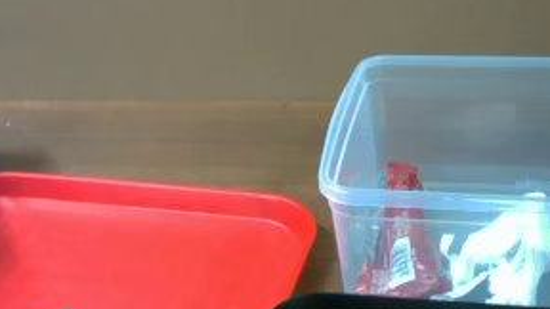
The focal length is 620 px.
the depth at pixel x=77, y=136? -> around 24.3 in
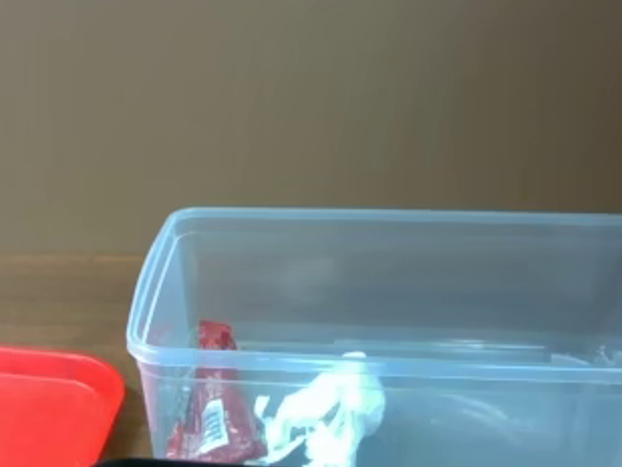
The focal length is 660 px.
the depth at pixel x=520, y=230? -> around 17.8 in
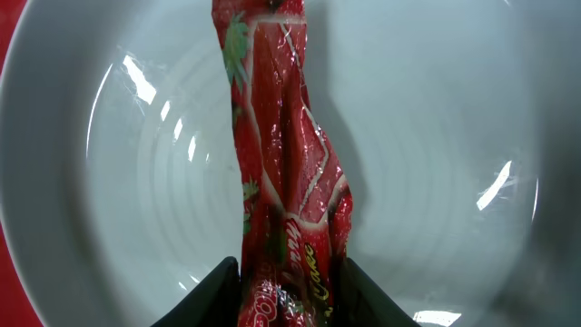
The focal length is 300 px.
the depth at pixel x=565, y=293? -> around 3.8 in
